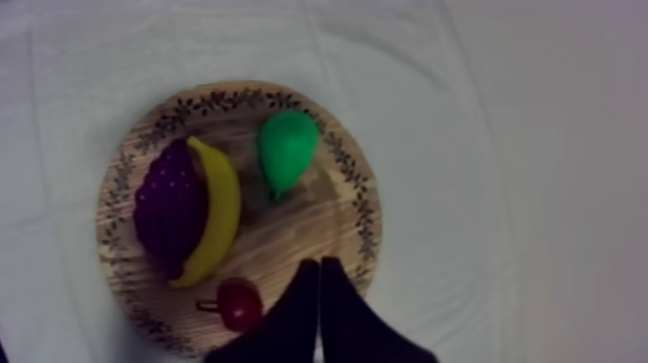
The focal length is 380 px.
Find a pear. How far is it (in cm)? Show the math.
Location: (286, 147)
Endpoints: (263, 175), (308, 115)
Apparent size = sqrt((308 - 263)**2 + (175 - 115)**2) = 75 px
Physical size ~ 7.3 cm
Distance from the camera = focal length * physical size / apparent size = 380 * 7.3 / 75 = 37.0 cm
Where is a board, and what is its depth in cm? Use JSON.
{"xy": [280, 230], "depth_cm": 39.3}
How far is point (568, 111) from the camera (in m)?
0.406
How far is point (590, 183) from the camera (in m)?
0.407
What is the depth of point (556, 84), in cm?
40.8
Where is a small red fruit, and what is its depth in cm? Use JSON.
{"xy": [239, 303], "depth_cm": 33.3}
